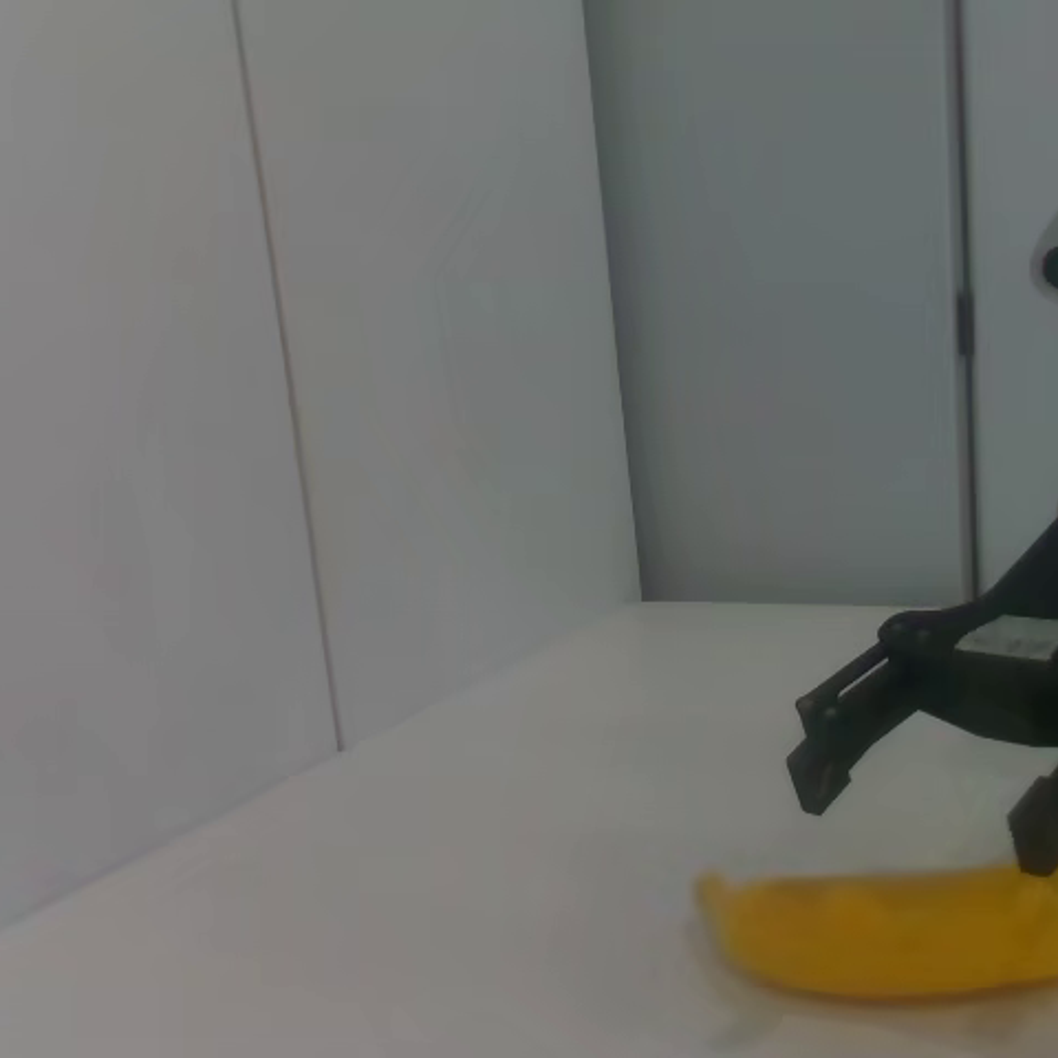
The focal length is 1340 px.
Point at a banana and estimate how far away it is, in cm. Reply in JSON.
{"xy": [898, 937], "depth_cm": 42.3}
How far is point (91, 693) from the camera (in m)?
0.594
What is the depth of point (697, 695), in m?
0.777
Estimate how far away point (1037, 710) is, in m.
0.397
